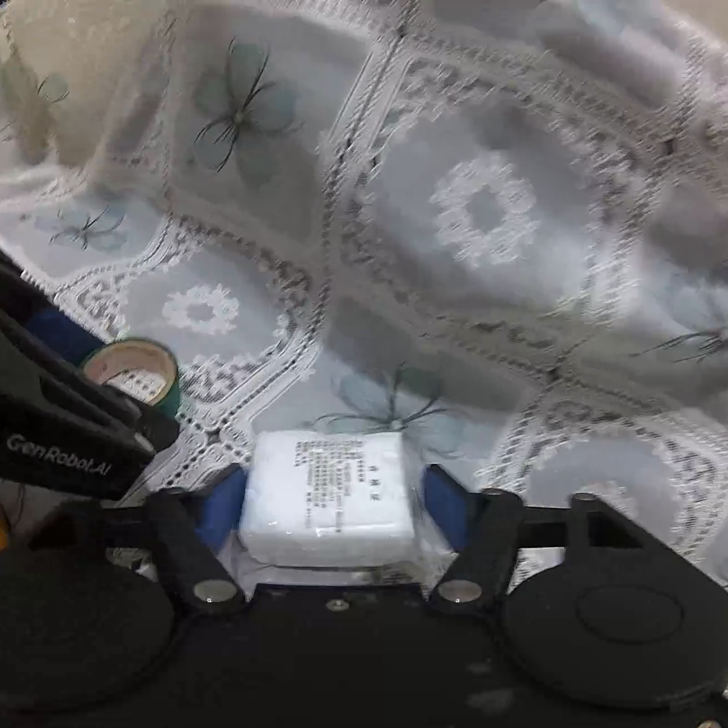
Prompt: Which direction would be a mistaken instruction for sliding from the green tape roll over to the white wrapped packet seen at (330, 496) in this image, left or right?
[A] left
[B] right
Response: [A] left

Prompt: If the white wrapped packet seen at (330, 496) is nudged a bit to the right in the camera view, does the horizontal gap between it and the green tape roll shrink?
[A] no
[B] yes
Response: [A] no

